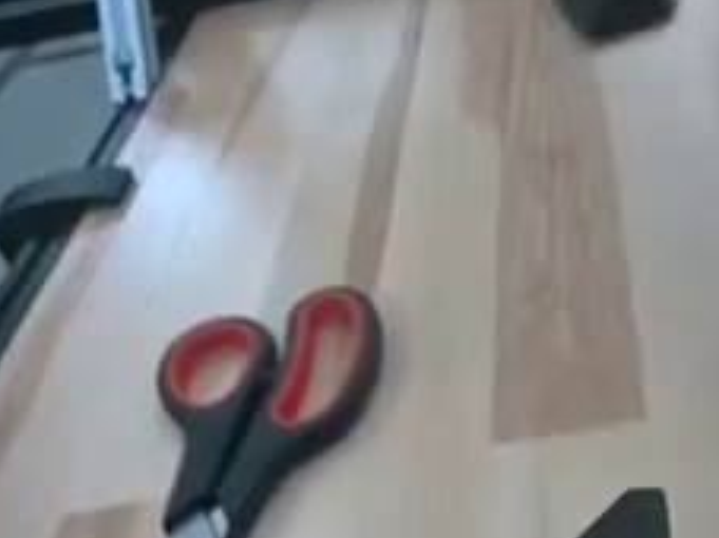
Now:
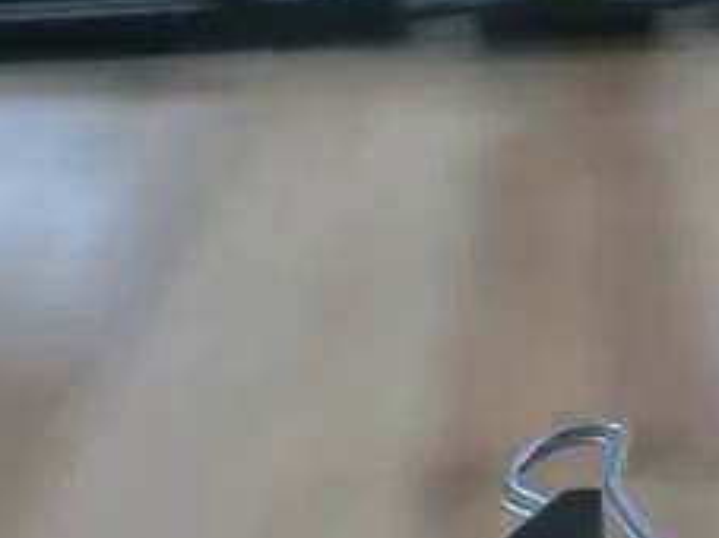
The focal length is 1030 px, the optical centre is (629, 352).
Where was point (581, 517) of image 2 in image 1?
on the gripper
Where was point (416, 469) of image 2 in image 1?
out of view
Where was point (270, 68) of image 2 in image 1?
out of view
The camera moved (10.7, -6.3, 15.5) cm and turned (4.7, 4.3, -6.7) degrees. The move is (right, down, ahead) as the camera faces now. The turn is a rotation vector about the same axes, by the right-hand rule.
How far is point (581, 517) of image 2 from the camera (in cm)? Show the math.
Same point in image 1: it moves with the camera, so can't triangulate
Depth ≈ 9.8 cm
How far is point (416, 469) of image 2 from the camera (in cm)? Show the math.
Same point in image 1: out of view, so can't triangulate
Depth ≈ 24.0 cm
